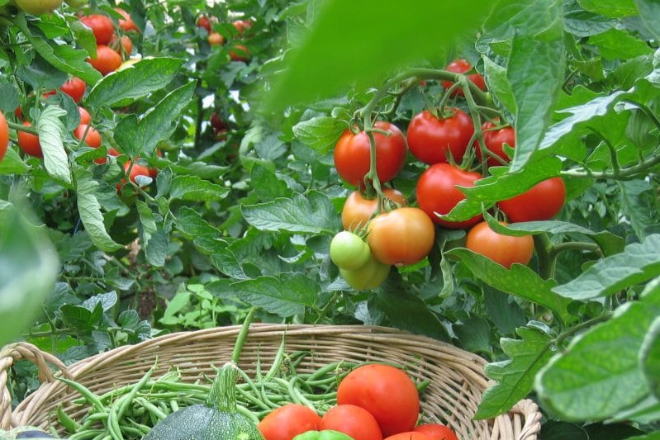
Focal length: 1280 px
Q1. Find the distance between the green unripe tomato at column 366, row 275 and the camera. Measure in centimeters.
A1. Roughly 117.5 centimeters.

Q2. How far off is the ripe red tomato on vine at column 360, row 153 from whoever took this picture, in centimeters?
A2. Roughly 117.6 centimeters.

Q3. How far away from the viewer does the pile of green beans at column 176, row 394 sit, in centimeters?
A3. Roughly 128.5 centimeters.

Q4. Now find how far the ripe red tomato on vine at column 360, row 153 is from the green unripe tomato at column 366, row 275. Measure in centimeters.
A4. Roughly 11.2 centimeters.

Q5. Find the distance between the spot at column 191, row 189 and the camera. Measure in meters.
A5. Roughly 1.253 meters.

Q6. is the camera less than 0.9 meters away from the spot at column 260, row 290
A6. Nope.

